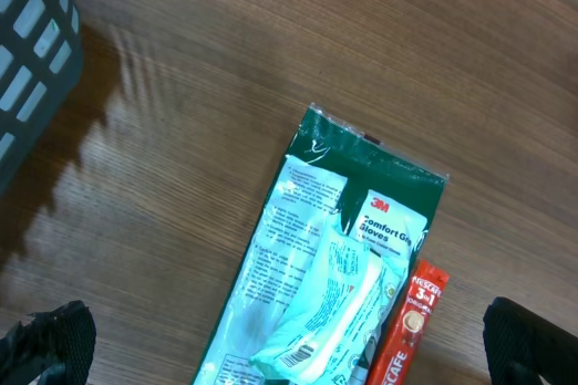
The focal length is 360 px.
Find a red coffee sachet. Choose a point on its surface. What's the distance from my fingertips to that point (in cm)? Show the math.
Where the fingertips would meet: pixel (293, 321), depth ≈ 9.5 cm
Red coffee sachet: pixel (408, 333), depth ≈ 29.3 cm
Ahead = object depth - fingertip depth = 29.3 - 9.5 = 19.8 cm
Right of the fingertips ≈ 9.2 cm
Down from the fingertips ≈ 8.0 cm
Distance = √(ahead² + right² + down²) = √(19.8² + 9.2² + 8.0²) = 23.3 cm
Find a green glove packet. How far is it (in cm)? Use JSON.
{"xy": [329, 260], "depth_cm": 25.4}
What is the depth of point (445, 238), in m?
0.324
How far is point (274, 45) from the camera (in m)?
0.317
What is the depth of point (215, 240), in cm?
28.4
